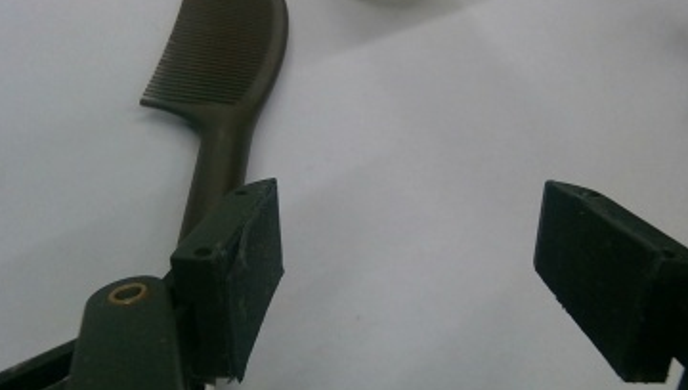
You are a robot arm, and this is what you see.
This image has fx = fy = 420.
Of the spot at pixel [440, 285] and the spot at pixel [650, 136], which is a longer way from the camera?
spot at pixel [650, 136]
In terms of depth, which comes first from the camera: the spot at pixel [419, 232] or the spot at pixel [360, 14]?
spot at pixel [419, 232]
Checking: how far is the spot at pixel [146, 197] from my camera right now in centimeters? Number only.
15.8
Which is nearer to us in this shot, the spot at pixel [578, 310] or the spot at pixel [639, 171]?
spot at pixel [578, 310]
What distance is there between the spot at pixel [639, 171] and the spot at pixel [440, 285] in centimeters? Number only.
16.5
